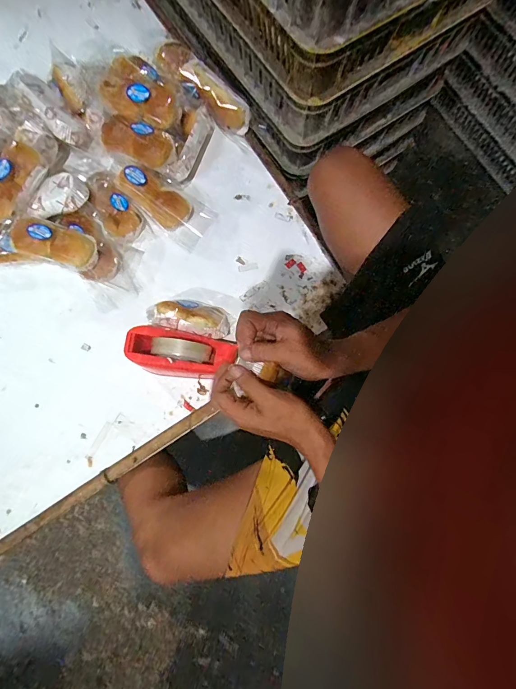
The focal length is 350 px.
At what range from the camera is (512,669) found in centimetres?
34.7

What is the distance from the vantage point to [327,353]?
0.406 metres

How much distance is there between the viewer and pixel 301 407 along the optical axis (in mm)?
387

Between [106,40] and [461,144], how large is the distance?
92.5cm

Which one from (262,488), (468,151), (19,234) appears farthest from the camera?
(468,151)

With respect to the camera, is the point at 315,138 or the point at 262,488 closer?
the point at 262,488

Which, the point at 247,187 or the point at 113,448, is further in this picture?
the point at 247,187

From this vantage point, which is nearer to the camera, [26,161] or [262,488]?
[262,488]

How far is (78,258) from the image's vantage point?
584 millimetres

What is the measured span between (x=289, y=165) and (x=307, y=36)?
269mm

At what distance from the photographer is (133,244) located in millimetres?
661

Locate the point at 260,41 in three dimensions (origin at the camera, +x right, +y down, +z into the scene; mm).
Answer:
(5, -483, 552)

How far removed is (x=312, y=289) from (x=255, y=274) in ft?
0.370

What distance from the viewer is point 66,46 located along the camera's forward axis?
75.7 centimetres

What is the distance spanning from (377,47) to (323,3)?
169mm

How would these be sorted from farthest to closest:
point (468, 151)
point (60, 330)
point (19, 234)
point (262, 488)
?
point (468, 151), point (60, 330), point (19, 234), point (262, 488)

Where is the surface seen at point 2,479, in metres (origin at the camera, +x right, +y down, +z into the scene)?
(-0.450, 0.238, 0.610)

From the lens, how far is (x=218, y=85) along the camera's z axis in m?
0.628

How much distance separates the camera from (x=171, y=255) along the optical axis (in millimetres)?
662

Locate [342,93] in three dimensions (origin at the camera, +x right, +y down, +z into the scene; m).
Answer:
(0.131, -0.391, 0.541)

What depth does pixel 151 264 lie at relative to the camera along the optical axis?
26.00 inches

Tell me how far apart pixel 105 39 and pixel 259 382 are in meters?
0.866

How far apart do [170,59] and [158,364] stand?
0.611 metres
